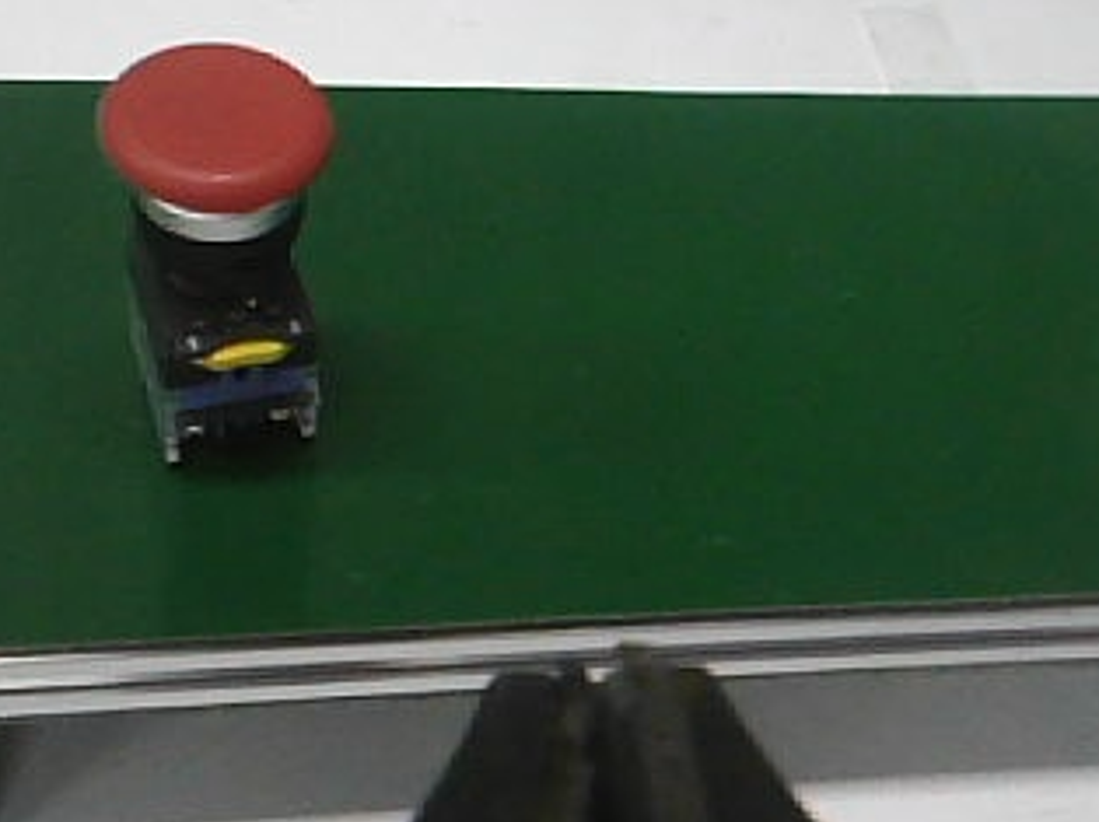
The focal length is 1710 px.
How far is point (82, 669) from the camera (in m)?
0.302
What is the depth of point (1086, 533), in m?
0.348
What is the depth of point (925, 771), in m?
0.389
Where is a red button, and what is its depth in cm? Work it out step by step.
Position in the image: (218, 131)
Opposite edges: (99, 127), (334, 127)
Apparent size = 334 - 99 = 235 px
Real size ≈ 3.7 cm
Depth = focal length × real size / apparent size = 1710 × 3.7 / 235 = 26.9 cm
